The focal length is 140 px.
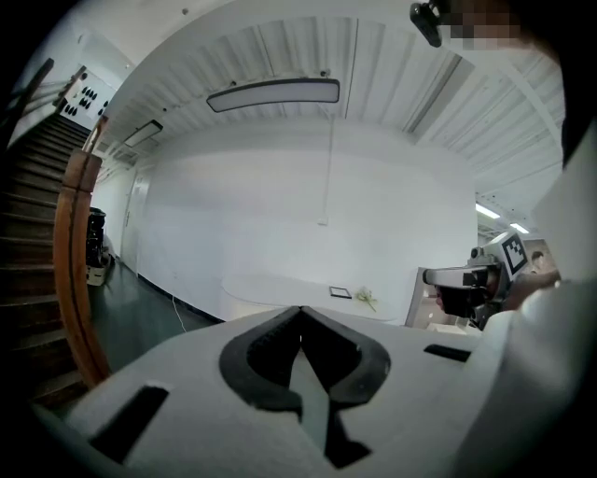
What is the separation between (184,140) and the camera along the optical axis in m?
1.73

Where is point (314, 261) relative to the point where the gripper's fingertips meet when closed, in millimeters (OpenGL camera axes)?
(141, -176, -1200)

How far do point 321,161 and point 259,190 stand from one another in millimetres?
728

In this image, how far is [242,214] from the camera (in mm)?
1447

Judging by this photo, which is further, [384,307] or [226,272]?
[226,272]

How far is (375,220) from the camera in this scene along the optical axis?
125.6 centimetres

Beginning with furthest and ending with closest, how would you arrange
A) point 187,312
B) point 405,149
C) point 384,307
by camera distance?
point 187,312 > point 405,149 > point 384,307

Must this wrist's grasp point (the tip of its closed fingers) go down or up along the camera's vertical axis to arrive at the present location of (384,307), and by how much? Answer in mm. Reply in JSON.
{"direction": "down", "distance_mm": 429}

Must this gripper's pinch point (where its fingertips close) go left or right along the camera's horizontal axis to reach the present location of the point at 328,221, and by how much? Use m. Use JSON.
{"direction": "right", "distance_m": 0.275}

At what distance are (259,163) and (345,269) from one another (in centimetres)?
145.6

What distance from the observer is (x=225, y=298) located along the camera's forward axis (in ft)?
4.63

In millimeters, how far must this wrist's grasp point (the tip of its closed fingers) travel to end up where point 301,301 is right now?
773

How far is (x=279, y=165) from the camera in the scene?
143.0cm

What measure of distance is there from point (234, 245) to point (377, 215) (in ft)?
4.91

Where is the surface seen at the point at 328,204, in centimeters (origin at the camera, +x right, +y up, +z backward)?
(28.8, 31.8, -132.7)

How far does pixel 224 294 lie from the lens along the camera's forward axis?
141.5cm

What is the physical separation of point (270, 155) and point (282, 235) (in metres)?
0.94

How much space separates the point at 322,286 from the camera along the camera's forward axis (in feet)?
3.94

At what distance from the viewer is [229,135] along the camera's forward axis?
1.57m

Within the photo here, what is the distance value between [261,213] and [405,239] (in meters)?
1.48

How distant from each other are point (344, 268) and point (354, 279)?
0.15 meters

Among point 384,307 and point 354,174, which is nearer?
point 384,307

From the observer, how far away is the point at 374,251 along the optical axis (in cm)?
123.9

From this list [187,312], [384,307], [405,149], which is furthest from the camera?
[187,312]

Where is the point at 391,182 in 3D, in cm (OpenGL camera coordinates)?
(95.6, 57.2, -125.3)

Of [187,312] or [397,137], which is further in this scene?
[187,312]

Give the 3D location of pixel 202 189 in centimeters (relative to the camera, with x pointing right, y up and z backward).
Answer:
(-124.0, 61.5, -155.9)
